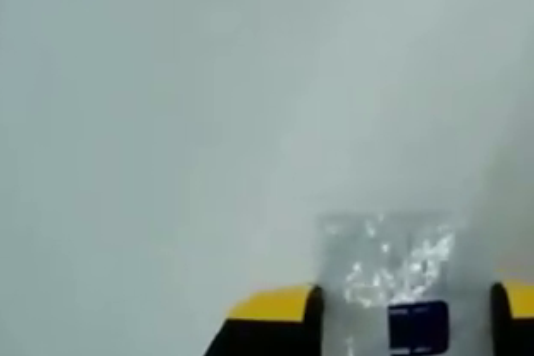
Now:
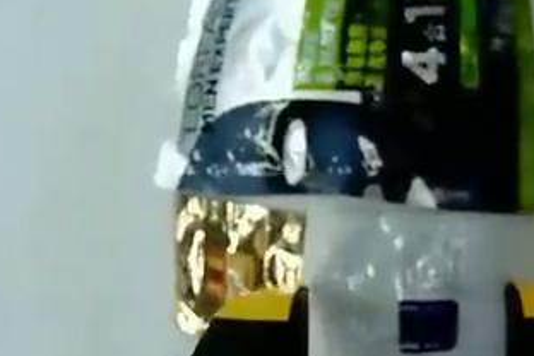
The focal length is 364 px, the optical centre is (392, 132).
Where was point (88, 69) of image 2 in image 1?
[342, 205]
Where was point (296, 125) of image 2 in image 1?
out of view
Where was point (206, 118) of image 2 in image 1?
out of view
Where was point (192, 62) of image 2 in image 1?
out of view
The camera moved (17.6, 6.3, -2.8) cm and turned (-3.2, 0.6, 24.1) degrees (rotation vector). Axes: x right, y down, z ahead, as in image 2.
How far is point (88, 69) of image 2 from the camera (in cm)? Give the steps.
Same point in image 1: (342, 205)
Lens distortion: too large to triangulate
Depth by eye ≈ 16.1 cm
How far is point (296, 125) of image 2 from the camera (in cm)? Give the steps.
Same point in image 1: out of view, so can't triangulate
Depth by eye ≈ 13.6 cm
